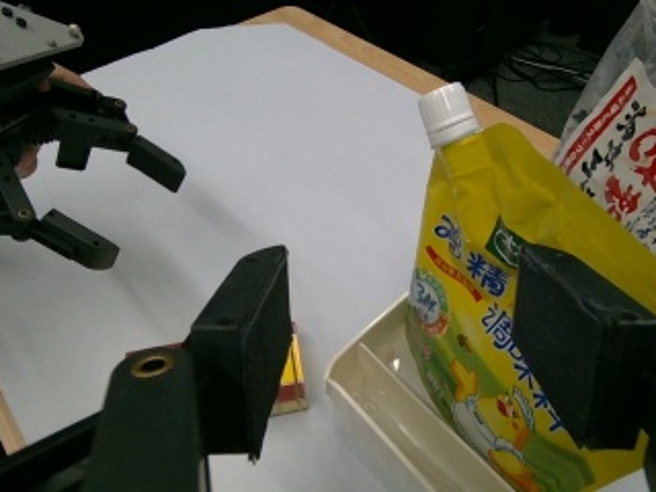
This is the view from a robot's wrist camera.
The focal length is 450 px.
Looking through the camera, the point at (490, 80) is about 176.4 cm away.
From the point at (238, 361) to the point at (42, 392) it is 33.7 cm.
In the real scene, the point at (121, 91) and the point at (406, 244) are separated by 42.2 cm, point to point.
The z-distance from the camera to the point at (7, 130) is 26.7 cm.
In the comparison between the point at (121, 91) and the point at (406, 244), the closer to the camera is the point at (406, 244).
